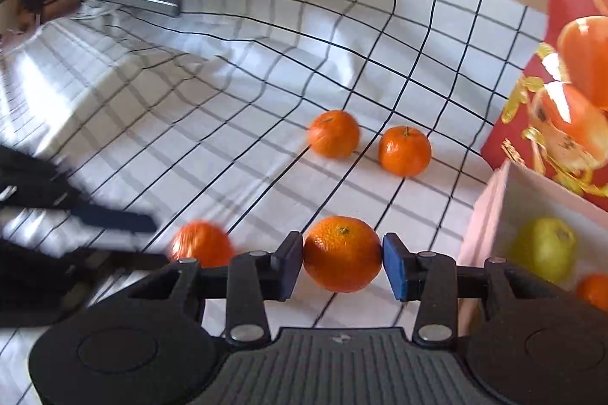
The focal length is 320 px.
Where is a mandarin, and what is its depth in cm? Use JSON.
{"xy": [341, 253], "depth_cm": 12.1}
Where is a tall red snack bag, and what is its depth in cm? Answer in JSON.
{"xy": [590, 116], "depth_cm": 19.6}
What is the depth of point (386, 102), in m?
0.331
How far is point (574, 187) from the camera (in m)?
0.225
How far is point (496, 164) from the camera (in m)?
0.312
